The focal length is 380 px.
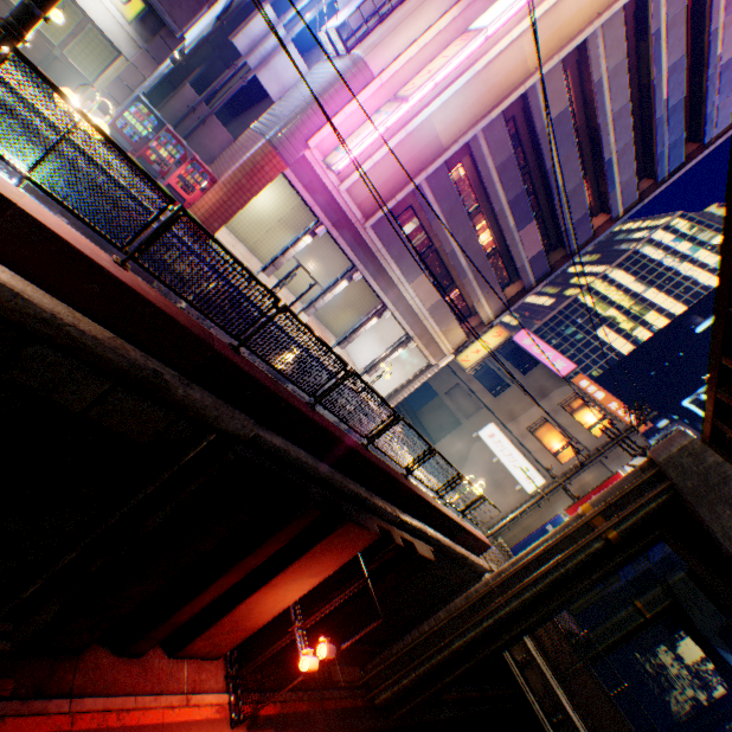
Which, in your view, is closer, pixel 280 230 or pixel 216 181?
pixel 216 181

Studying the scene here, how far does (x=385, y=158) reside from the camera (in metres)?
15.9

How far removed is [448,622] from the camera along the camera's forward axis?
14666 mm

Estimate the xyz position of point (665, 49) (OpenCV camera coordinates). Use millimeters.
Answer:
(13821, -14633, 17478)

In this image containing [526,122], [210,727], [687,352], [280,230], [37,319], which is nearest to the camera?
[37,319]

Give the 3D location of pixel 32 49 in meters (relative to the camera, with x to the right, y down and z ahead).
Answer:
(-9.61, -9.12, 10.90)

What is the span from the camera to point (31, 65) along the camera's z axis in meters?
4.37

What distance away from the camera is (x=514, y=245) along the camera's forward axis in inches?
816

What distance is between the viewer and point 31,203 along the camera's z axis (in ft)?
15.8

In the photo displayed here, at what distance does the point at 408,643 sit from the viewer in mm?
14684

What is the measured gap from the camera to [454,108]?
51.6ft

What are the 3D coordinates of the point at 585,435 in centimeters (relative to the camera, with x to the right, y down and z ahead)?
(1533, 485, 2647)

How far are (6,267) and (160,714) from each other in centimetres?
998

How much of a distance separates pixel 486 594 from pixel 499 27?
67.3 feet

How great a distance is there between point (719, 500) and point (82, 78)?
23.7 m

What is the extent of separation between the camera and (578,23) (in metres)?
15.6

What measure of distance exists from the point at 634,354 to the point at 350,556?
198 feet

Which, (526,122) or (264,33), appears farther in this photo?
(526,122)

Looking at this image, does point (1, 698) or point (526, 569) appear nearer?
point (1, 698)

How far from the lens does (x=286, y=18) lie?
15712 mm

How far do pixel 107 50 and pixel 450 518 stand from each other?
20536 mm

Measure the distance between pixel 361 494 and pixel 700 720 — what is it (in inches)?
3207

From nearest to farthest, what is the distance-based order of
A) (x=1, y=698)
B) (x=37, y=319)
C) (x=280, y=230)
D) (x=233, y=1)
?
(x=37, y=319)
(x=1, y=698)
(x=233, y=1)
(x=280, y=230)
